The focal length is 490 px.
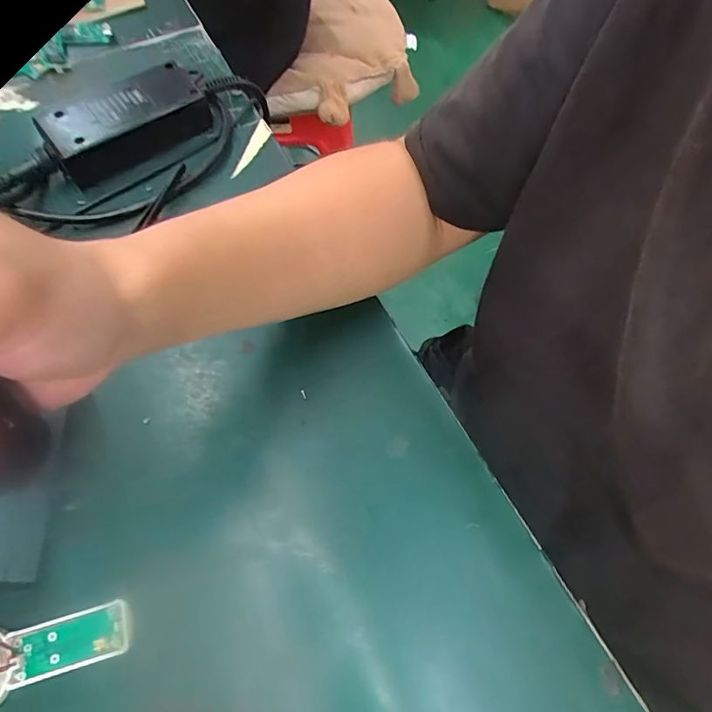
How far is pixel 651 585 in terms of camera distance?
10.99 inches

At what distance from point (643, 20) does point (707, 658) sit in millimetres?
297

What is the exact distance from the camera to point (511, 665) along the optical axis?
0.253m

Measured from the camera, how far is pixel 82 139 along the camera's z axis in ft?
1.132

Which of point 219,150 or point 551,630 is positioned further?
point 219,150

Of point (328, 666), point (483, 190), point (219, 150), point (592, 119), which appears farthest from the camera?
point (219, 150)

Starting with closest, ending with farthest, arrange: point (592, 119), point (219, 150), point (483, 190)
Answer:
point (592, 119)
point (483, 190)
point (219, 150)

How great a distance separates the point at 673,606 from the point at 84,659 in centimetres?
30.7

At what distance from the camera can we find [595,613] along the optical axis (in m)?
0.315

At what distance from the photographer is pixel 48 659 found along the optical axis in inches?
9.27

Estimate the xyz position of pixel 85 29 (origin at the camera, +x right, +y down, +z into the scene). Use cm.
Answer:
(-24.0, -28.9, 43.1)

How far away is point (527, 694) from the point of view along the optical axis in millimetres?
246

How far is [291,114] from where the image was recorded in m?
0.792

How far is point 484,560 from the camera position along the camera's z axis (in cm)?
27.5

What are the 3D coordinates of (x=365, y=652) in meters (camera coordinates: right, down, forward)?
(0.005, 0.156, 0.257)

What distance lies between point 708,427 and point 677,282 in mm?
68

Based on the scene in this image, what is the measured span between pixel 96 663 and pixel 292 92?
2.513 feet

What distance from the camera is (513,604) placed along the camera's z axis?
0.868 ft

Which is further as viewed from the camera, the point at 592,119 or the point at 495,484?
the point at 495,484

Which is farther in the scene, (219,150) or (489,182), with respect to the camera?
(219,150)

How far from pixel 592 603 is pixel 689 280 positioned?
0.731 feet

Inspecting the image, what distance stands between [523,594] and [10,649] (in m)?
0.261

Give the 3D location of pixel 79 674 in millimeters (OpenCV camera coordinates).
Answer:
(-133, 154, 235)
